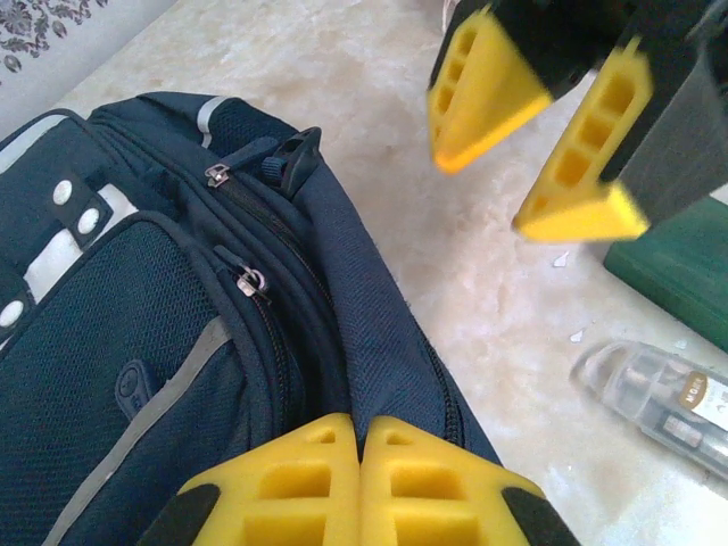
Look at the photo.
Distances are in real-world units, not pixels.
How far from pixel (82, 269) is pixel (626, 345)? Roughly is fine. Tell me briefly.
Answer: About 27 cm.
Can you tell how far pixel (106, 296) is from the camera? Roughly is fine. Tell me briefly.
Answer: The camera is 18 cm from pixel (106, 296).
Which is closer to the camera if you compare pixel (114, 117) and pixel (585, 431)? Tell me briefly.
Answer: Pixel (585, 431) sits closer.
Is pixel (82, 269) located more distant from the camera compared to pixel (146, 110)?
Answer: No
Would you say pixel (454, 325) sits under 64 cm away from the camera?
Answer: Yes
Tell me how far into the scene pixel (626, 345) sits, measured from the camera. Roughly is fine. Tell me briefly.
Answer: Roughly 24 cm.
